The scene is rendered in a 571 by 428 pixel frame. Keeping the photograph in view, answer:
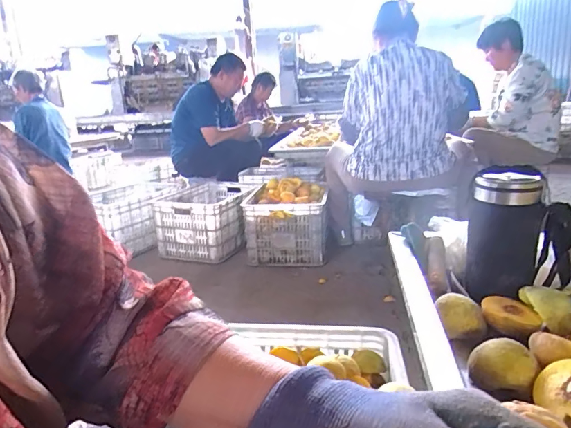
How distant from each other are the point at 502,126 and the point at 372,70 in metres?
1.20

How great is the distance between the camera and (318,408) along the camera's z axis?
0.650 feet

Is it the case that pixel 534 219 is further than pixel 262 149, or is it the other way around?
pixel 262 149

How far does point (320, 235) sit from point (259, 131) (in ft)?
3.52

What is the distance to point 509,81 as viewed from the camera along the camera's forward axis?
2.48 m

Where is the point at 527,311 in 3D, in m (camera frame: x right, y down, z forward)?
(0.290, 0.117, 0.506)

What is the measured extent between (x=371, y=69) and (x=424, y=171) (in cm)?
44.3

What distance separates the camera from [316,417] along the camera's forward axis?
0.20 meters

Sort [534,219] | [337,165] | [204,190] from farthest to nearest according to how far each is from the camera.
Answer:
[204,190] > [337,165] > [534,219]

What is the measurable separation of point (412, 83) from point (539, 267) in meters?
1.24

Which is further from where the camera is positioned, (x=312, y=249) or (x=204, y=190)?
(x=204, y=190)

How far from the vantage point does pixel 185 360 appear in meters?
0.24

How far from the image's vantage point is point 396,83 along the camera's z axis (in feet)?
5.27

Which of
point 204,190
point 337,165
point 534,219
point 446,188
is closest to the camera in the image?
point 534,219

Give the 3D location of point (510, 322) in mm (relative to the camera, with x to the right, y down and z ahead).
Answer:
(257, 124, 483)

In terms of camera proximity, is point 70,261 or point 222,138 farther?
point 222,138

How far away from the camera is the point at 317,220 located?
5.808ft

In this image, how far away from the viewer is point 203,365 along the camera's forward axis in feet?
0.77

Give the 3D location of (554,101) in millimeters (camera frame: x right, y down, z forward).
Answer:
(1513, -632, 2406)

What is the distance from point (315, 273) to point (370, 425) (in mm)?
1619

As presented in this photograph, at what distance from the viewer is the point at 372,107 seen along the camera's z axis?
1612mm

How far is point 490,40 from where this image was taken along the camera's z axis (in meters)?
2.36

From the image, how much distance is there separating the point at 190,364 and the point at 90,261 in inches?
3.27
